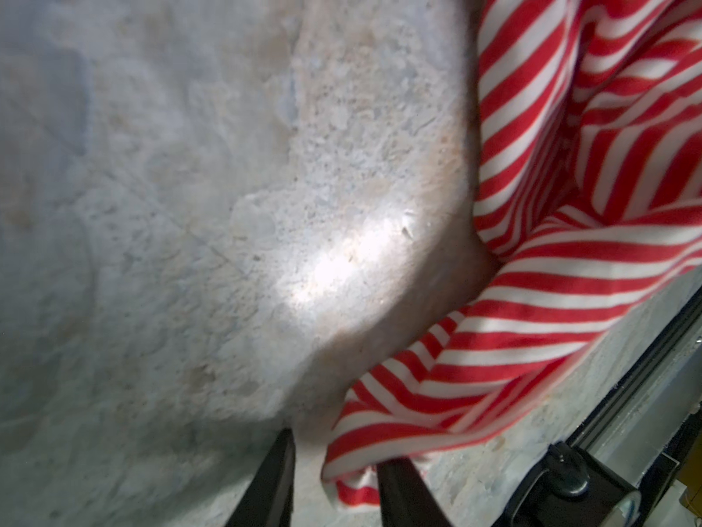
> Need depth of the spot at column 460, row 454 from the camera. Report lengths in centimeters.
I'd estimate 16 cm.
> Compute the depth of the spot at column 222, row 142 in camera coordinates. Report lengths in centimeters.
I'd say 6 cm.
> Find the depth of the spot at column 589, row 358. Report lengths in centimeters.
That's 22 cm.
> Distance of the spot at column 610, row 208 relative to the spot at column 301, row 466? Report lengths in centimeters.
Approximately 12 cm.
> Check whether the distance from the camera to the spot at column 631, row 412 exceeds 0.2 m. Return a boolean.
True
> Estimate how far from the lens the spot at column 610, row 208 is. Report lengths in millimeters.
Somewhere near 90 mm.
